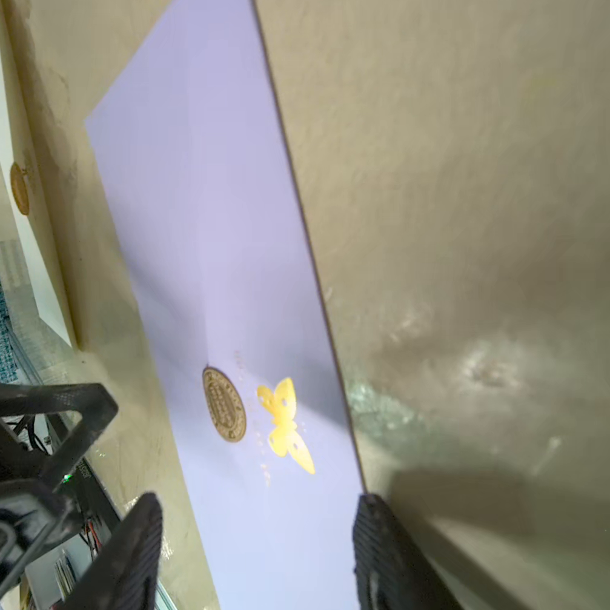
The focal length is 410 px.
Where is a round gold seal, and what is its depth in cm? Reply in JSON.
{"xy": [226, 410], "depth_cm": 14.5}
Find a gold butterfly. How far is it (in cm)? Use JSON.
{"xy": [279, 400], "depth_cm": 11.9}
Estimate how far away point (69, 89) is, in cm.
18.3
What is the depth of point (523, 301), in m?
0.063
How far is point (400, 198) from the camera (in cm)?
7.4
